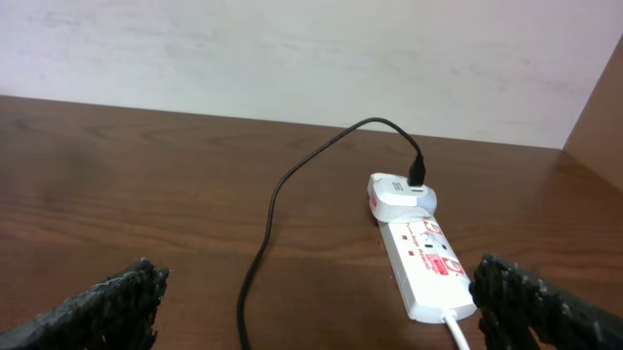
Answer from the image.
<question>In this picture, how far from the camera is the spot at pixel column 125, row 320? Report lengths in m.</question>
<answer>0.074</answer>
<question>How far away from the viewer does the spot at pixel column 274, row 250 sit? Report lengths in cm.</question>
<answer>33.2</answer>
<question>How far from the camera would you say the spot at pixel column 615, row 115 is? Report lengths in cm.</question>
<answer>53.5</answer>
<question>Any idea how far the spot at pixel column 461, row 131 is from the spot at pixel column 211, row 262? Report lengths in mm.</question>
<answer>535</answer>
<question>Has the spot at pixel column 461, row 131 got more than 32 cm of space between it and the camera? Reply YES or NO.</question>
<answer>YES.</answer>
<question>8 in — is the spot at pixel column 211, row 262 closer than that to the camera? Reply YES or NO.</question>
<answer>NO.</answer>
